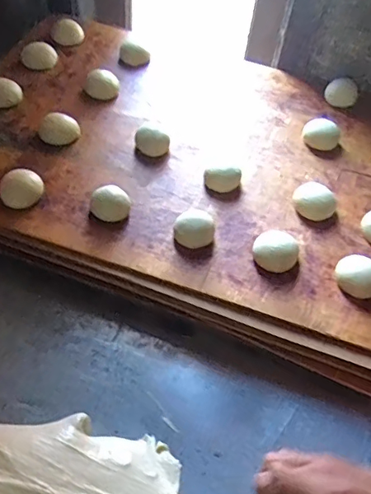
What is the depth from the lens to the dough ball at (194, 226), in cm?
53.0
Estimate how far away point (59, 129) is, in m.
0.602
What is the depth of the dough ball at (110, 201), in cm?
54.6
